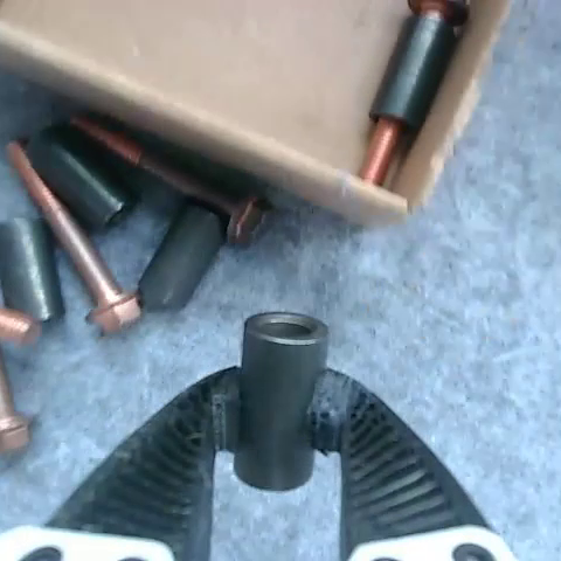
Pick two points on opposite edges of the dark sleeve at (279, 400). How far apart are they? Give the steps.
Actual size: about 1.4 cm
Edge pixels: (241, 397), (311, 404)
Size in the image = sqrt((311 - 241)^2 + (404 - 397)^2) = 70 px
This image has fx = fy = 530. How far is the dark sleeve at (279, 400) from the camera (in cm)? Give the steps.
Depth = focal length * actual size / size in the image = 530 * 1.4 / 70 = 10.6 cm
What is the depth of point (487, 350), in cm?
19.3
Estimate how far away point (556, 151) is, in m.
0.192
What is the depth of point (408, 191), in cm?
15.4
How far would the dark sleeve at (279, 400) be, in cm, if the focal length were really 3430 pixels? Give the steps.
Depth = focal length * actual size / size in the image = 3430 * 1.4 / 70 = 68.6 cm
